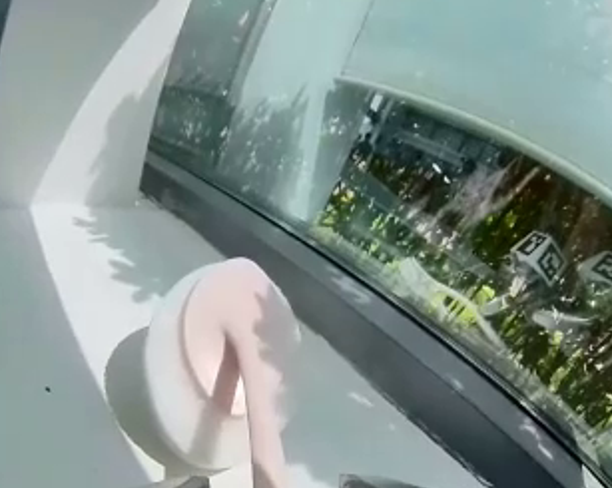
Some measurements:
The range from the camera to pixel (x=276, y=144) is 0.636 m.
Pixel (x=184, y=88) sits 0.786 m from the camera.
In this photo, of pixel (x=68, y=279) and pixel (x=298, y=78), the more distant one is pixel (x=298, y=78).
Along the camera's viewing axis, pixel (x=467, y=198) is 0.451 m out.
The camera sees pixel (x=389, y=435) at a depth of 0.197 m.
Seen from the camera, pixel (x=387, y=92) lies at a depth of 0.524 m.
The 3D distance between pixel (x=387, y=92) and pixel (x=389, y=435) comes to 0.528 m.
